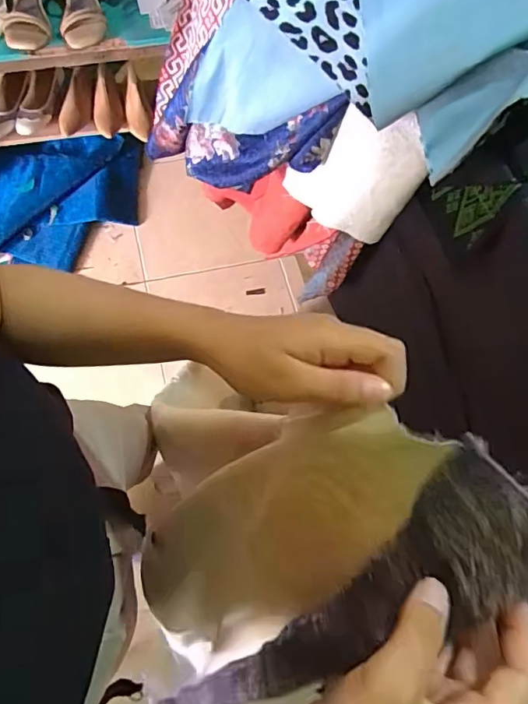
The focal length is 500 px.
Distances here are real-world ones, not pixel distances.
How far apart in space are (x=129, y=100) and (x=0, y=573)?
118.6 centimetres

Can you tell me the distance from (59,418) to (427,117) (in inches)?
19.79

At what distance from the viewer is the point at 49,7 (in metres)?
0.905

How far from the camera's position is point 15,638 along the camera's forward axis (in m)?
0.407

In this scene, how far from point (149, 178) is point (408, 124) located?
1.013m

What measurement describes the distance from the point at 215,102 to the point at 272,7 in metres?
0.147

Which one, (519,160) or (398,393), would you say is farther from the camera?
(519,160)

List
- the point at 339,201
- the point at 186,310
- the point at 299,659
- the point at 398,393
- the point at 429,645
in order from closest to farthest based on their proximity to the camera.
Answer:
the point at 429,645
the point at 398,393
the point at 186,310
the point at 299,659
the point at 339,201

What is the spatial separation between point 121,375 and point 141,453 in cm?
39.6

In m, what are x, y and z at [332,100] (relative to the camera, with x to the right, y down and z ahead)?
(0.085, -0.332, 0.643)

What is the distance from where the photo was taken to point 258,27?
602 mm

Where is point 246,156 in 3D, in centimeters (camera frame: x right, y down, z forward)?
(-3.3, -32.0, 78.1)

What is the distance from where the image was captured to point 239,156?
797mm

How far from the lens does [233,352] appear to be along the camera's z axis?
312mm

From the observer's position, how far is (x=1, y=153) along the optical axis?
51.95 inches

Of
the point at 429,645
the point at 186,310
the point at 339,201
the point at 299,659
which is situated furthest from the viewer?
the point at 339,201

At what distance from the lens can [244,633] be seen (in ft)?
1.536

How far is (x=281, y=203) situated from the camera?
903 mm

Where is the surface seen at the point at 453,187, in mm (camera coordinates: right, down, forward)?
(232, -215, 660)

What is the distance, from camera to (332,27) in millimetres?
574

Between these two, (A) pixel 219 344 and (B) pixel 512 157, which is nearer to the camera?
(A) pixel 219 344

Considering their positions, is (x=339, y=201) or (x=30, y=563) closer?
(x=30, y=563)

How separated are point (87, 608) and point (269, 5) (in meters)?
0.681
